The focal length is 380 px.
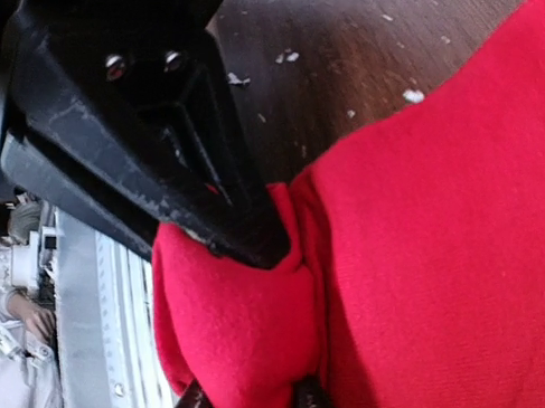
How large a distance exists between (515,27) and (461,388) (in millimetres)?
70

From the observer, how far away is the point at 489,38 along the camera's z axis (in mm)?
64

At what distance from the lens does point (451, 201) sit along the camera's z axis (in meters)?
0.068

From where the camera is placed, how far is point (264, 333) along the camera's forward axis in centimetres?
7.7

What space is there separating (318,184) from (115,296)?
0.212m

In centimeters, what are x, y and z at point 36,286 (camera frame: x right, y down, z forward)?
(-58.2, 21.2, 80.4)

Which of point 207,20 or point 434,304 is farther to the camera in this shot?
point 207,20

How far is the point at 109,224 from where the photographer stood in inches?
3.61

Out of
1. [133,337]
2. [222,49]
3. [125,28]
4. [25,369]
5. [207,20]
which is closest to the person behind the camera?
[125,28]

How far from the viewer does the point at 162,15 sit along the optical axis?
0.104m

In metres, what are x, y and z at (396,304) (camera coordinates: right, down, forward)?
(0.025, 0.020, 0.073)

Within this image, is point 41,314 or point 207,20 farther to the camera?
point 41,314

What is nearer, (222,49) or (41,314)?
(222,49)

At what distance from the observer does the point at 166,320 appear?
85mm

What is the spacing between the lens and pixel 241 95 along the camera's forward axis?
140 mm

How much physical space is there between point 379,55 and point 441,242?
0.163 feet

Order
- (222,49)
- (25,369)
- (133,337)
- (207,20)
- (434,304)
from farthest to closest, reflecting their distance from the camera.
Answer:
(25,369) → (133,337) → (222,49) → (207,20) → (434,304)

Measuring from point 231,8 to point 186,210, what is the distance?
11.4 cm

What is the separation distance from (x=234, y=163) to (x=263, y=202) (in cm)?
1.4

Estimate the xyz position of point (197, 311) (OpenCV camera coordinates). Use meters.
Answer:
(-0.016, 0.023, 0.079)

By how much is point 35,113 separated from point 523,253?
0.109 m

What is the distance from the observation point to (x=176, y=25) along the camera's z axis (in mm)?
106

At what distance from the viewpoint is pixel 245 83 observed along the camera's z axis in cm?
13.9
